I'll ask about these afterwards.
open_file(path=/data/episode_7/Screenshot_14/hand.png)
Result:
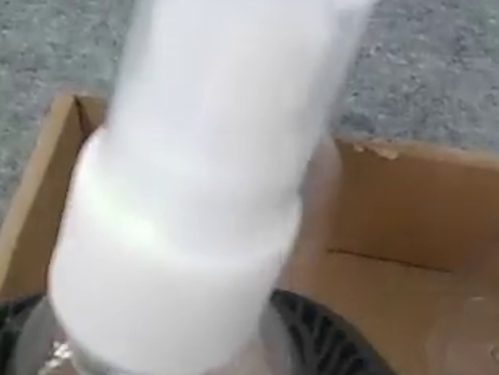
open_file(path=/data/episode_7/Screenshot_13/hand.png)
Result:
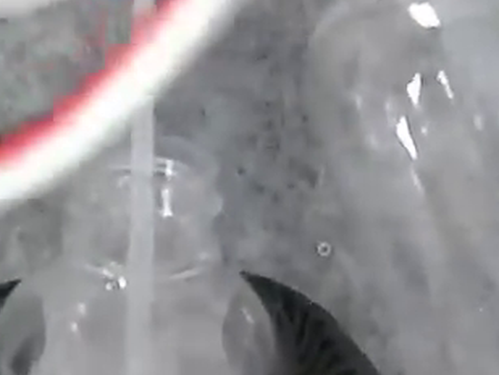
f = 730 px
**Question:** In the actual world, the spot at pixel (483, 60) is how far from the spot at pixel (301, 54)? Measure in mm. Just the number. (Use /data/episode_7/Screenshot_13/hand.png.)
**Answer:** 35

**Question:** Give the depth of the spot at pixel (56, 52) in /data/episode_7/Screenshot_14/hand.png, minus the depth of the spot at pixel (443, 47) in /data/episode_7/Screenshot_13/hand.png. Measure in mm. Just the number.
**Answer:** 110

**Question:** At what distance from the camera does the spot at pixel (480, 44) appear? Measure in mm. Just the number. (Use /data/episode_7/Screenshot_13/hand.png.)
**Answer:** 146

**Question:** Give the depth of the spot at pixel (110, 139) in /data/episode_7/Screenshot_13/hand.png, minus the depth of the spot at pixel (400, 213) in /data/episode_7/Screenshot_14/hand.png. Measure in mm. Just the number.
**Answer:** -72

